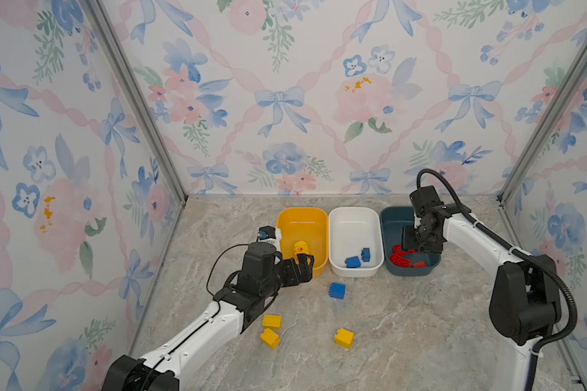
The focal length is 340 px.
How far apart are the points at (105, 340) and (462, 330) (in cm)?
91.9
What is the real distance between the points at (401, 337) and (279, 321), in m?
0.333
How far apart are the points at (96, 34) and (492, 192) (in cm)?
130.0
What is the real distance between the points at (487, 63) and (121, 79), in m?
0.973
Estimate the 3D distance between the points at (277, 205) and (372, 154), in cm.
37.7
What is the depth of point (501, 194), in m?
1.252
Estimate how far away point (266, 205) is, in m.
1.208
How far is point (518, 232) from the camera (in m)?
1.186
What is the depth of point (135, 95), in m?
0.928
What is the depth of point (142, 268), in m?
1.012
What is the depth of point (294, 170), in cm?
118.1
